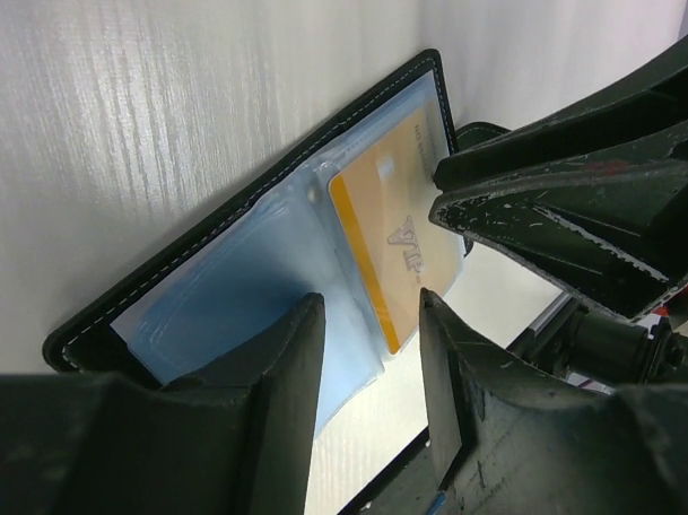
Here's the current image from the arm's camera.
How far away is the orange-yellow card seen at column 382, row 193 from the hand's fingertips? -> Around 3.9 centimetres.
